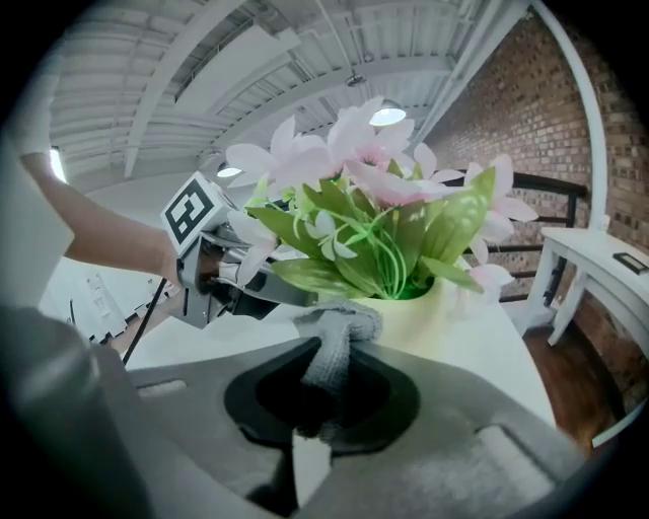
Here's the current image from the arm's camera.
I want to know how far pixel 431,134 is from the camera. (in feet) Round it. Say it as you would aloud.

ten feet

Please give distance of pixel 439,143 from pixel 431,134. (in feet) Round it. Say it as you would aloud.

two feet

Between pixel 209,148 and pixel 447,160, what's the distance? (in feet) Round it. Say it as you would aloud.

eighteen feet

Estimate how far from the lens pixel 209,148 is. (in feet) Round it. Say it as you would aloud.

nine feet

Depth reading at pixel 447,160? (in feet) Round it. Say it as you would aloud.

eight feet

From the camera's point of view, is pixel 444,138 more than 6 feet away?

yes

please estimate depth for pixel 439,143
(in feet) Round it. Say it as you would aloud.

nine feet

